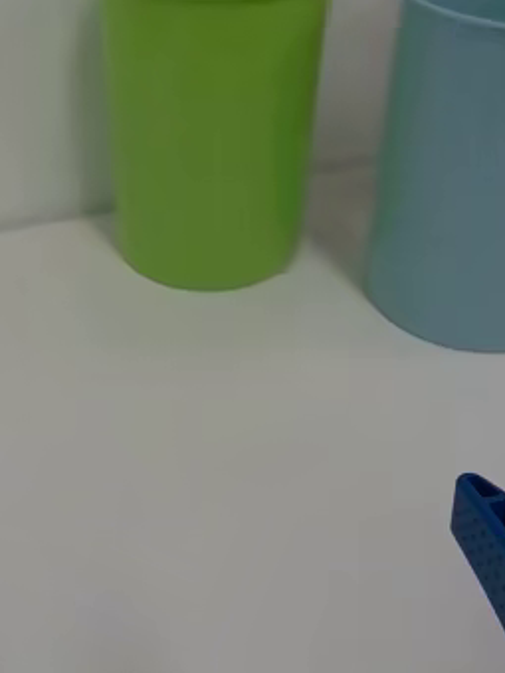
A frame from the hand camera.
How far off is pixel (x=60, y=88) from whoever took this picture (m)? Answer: Approximately 0.598 m.
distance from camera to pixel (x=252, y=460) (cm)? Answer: Roughly 46.7 cm from the viewpoint.
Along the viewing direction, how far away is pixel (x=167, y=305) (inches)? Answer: It's about 23.1 in away.
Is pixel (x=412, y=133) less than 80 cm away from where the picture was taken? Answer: Yep
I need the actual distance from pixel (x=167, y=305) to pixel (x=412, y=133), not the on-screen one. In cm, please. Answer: About 21.6 cm, straight-line.
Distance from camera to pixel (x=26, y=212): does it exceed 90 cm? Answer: Nope
